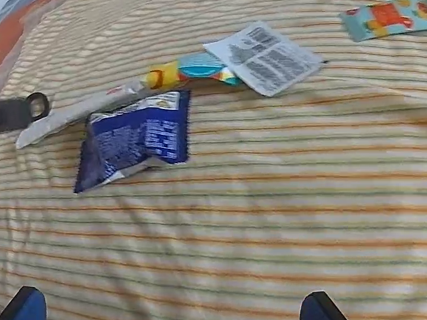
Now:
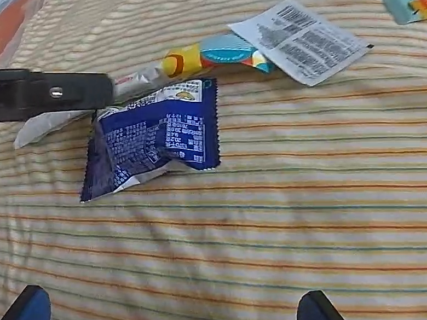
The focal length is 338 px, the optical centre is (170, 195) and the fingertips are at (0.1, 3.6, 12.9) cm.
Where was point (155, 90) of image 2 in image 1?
[139, 100]
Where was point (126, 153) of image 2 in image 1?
[113, 151]
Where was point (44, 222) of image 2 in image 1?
[41, 212]
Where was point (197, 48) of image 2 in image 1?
[176, 65]
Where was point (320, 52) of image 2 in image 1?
[280, 68]
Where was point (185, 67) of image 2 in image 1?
[165, 80]
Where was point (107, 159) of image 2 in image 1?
[97, 156]
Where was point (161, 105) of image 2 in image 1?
[143, 112]
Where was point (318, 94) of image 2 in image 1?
[276, 103]
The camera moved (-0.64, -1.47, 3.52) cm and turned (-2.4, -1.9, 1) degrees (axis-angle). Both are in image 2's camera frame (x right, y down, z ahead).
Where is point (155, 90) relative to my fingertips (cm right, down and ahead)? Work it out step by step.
Match in image 1: (139, 100)
Lens distortion: small
Corrected for the turn = (139, 100) rotated by (2.4, 1.9, -1) degrees = (148, 85)
Disparity in x = 148 - 155 = -7 px, too small to triangulate
Depth by eye ~ 19.7 cm
Right of the camera ~ -0.9 cm
Down from the camera ~ -6.3 cm
Offset = (right, down, depth) - fingertips = (-0.9, -6.3, 19.7) - (0.1, 3.6, 12.9) = (-1.0, -9.9, 6.8) cm
Between the fingers? no
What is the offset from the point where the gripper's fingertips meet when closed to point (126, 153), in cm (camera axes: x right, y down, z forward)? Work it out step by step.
Match in image 1: (113, 151)
Lens distortion: too large to triangulate
Depth by eye ~ 17.7 cm
Right of the camera = (x - centre x) * depth / focal length = (126 - 170) * 17.7 / 338 = -2.3 cm
Down from the camera = (y - centre y) * depth / focal length = (153 - 195) * 17.7 / 338 = -2.2 cm
Offset = (right, down, depth) - fingertips = (-2.3, -2.2, 17.7) - (0.1, 3.6, 12.9) = (-2.4, -5.8, 4.8) cm
Between the fingers? no
